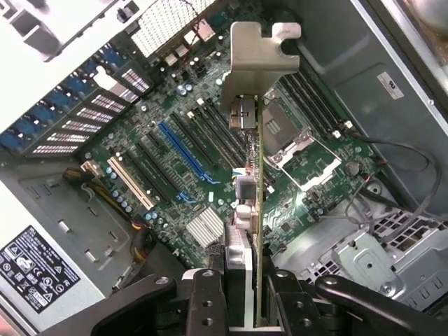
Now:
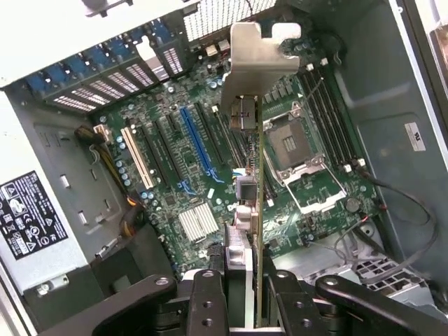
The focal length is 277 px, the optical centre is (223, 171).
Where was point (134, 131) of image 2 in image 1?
[120, 159]
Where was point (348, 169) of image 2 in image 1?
[338, 135]
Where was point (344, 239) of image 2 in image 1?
[355, 204]
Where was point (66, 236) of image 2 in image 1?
[79, 278]
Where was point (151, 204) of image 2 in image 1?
[157, 223]
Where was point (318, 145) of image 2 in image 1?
[302, 119]
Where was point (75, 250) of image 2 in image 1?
[91, 289]
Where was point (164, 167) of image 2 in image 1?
[159, 184]
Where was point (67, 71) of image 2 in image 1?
[36, 121]
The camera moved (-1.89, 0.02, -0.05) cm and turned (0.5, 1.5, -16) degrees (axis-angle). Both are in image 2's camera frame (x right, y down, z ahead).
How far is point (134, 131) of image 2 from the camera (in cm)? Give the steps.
In image 1: (120, 159)
Lens distortion: small
Without the rotation = (120, 159) rotated by (-0.5, -1.5, 16) degrees = (119, 132)
Shift in x = 119 - 134 = -15 px
Pixels from centre = 119 - 223 = -104 px
Depth = (focal length × move right - pixels from centre × move ahead) / shift = (277 × (-1.89) - (-104) × (-0.05)) / (-15) = (-523.53 - 5.2) / (-15) = -528.73 / (-15) = 35.2 cm
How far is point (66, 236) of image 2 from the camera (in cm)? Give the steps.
In image 1: (79, 278)
Lens distortion: small
Without the rotation = (79, 278) rotated by (-0.5, -1.5, 16) degrees = (44, 237)
Shift in x = 44 - 66 = -22 px
Pixels from centre = 44 - 223 = -179 px
Depth = (focal length × move right - pixels from centre × move ahead) / shift = (277 × (-1.89) - (-179) × (-0.05)) / (-22) = (-523.53 - 8.95) / (-22) = -532.48 / (-22) = 24.2 cm
